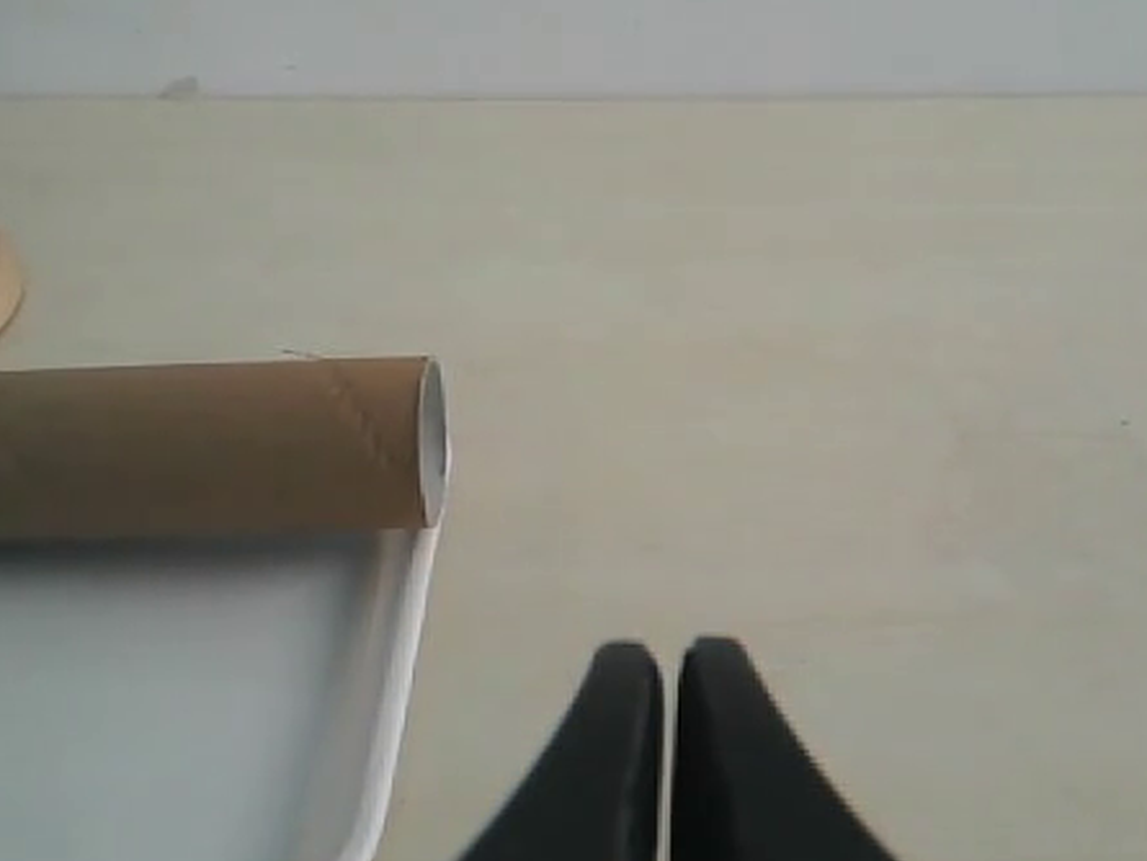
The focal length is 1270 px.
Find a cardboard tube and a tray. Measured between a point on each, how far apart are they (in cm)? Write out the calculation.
Cardboard tube: pixel (315, 444), depth ≈ 34.6 cm
Tray: pixel (132, 743), depth ≈ 32.9 cm
Difference in the image plane ≈ 8.7 cm
Depth difference = 34.6 − 32.9 = 1.7 cm
Distance = √(difference in the image plane² + depth difference²) = √(8.7² + 1.7²) = 8.9 cm
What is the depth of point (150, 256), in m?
0.527
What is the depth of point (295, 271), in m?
0.519
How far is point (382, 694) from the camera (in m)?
0.336
